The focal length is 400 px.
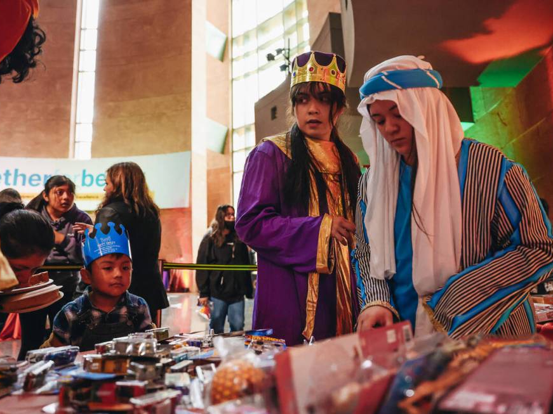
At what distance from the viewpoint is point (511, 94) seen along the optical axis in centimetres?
513

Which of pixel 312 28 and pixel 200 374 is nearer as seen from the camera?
pixel 200 374

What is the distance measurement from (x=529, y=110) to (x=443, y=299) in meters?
4.60

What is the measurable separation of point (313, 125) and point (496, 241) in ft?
3.07

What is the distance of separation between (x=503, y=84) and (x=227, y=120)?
46.4 feet

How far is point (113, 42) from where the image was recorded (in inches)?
593

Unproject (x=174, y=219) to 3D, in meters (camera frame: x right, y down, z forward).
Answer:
(-3.26, 0.41, 12.86)

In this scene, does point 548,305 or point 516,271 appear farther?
point 548,305

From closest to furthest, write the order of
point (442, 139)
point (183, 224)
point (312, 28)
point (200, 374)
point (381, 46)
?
point (200, 374) → point (442, 139) → point (381, 46) → point (312, 28) → point (183, 224)

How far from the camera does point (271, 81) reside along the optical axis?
17171mm

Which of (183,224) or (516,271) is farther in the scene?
(183,224)

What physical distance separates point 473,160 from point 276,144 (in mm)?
866

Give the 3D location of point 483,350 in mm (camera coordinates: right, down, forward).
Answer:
(340, 236, 665)

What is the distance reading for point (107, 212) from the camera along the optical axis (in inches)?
103

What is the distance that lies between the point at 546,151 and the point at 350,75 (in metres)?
2.42

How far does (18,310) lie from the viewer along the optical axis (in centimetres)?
171

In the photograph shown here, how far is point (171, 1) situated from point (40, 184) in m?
8.34

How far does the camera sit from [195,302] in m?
9.65

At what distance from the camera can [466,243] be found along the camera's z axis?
3.91 feet

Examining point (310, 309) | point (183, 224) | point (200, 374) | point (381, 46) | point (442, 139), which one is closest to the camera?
point (200, 374)

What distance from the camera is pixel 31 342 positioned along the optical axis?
2.25 m

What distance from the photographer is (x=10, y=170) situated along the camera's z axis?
10.8m

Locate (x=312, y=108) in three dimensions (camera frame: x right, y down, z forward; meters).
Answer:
(0.16, -0.46, 1.85)
